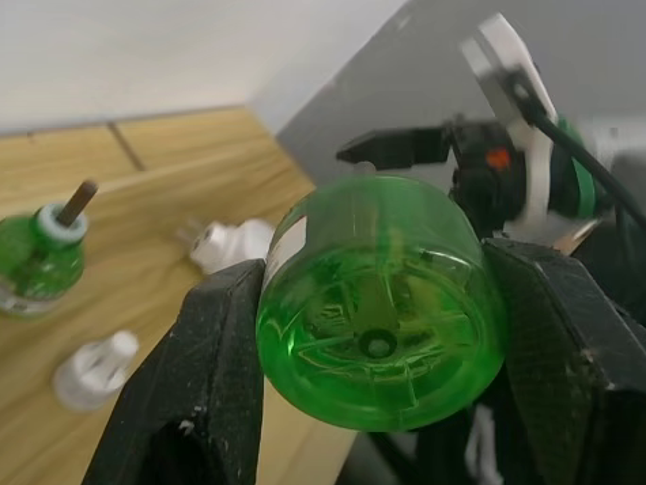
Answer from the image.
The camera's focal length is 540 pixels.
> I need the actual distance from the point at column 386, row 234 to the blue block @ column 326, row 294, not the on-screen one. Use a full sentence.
I can't tell, because I don't see any blue block.
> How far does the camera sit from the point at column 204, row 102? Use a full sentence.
The point at column 204, row 102 sits 19.9 in from the camera.
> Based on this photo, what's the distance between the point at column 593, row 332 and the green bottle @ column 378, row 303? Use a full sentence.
The real-world distance between the point at column 593, row 332 and the green bottle @ column 378, row 303 is approximately 1.4 in.
